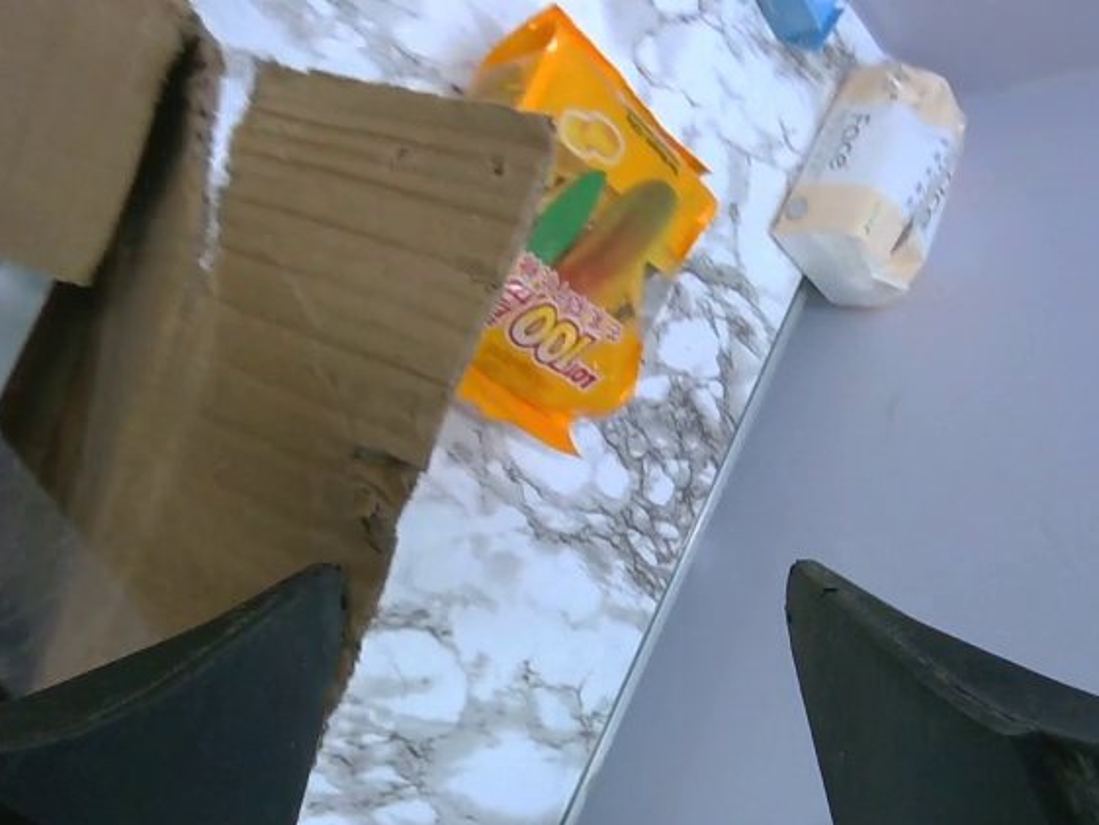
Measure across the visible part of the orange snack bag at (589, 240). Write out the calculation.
Physical size ≈ 17.7 cm
Edge pixels: (582, 417), (597, 50)
Size in pixels = √((597 − 582)² + (417 − 50)²) = 367 px
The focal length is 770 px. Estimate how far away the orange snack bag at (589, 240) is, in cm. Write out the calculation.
Depth = focal length × physical size / size in pixels = 770 × 17.7 / 367 = 37.1 cm
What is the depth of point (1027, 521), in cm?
44.9
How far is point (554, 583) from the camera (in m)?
0.492
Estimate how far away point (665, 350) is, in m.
0.504
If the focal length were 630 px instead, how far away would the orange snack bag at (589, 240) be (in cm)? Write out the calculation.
Depth = focal length × physical size / size in pixels = 630 × 17.7 / 367 = 30.4 cm
